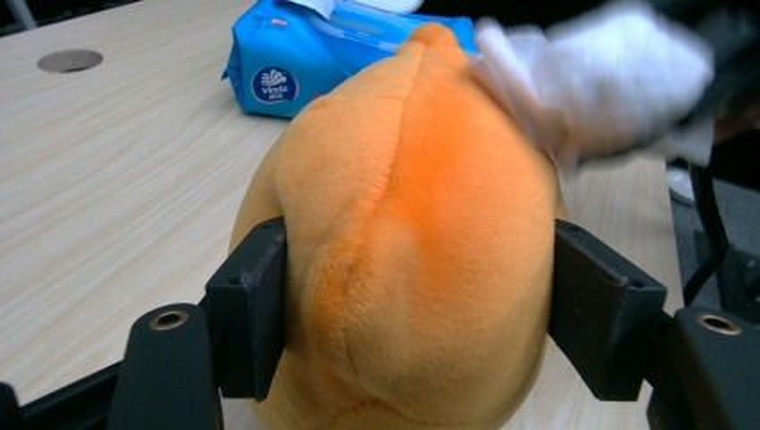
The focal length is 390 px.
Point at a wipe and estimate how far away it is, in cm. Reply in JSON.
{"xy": [597, 81], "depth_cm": 8.2}
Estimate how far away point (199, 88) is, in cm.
34.1
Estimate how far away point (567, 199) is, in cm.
28.9
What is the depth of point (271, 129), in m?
0.31
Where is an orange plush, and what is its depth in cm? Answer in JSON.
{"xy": [407, 181], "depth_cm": 7.6}
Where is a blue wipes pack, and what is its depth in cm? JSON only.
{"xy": [302, 49], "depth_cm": 28.2}
